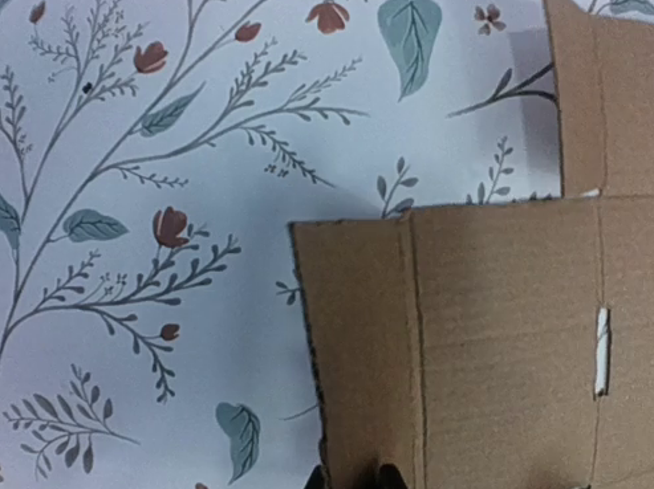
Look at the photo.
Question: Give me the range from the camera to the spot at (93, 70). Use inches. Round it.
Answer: 5 in

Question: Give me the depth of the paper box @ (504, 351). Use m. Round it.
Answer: 0.12 m

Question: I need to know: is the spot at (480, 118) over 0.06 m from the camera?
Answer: yes

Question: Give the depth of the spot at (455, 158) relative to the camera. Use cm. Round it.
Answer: 12 cm

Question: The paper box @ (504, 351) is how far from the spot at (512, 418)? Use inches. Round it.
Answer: 1 in

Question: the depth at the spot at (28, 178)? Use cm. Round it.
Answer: 13 cm

